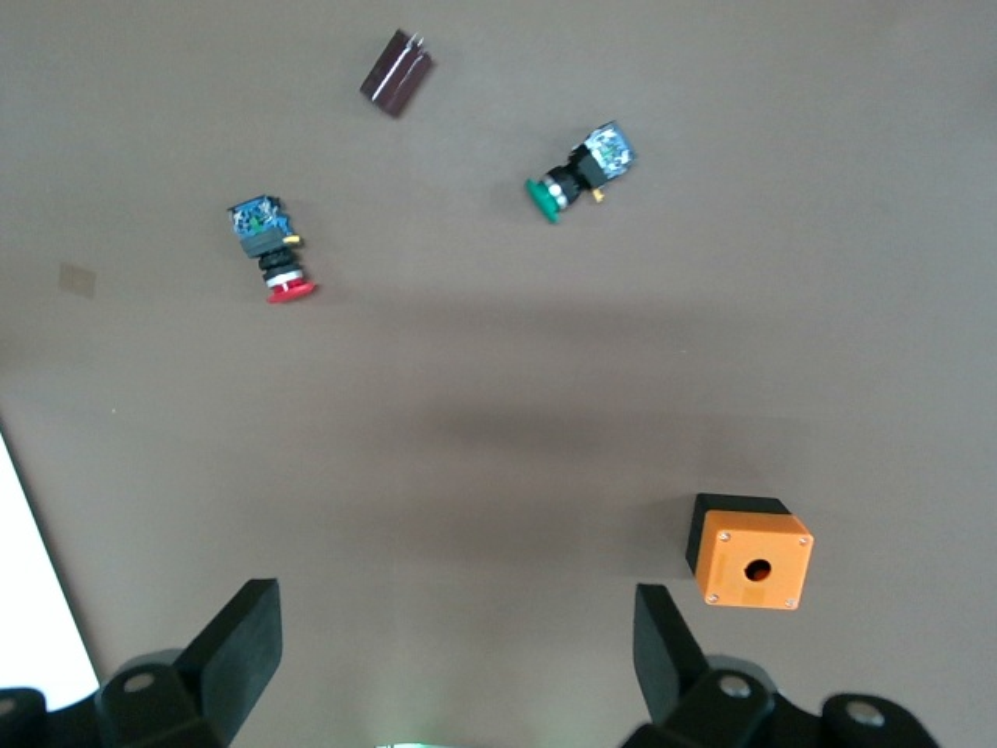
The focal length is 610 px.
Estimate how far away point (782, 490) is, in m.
0.534
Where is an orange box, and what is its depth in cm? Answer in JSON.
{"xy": [750, 549], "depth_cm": 48.4}
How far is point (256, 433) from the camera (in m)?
0.533
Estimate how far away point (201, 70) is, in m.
0.450
